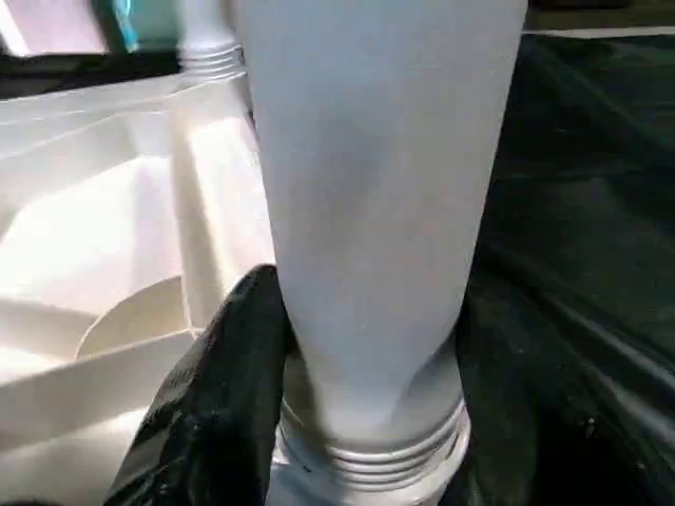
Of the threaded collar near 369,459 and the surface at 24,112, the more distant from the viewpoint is the surface at 24,112.
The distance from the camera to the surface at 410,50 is five centimetres.
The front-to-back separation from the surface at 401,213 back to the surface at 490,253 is fifteen centimetres.
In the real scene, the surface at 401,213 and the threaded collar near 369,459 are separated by six centimetres, point to point.
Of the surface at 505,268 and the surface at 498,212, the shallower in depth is the surface at 505,268.
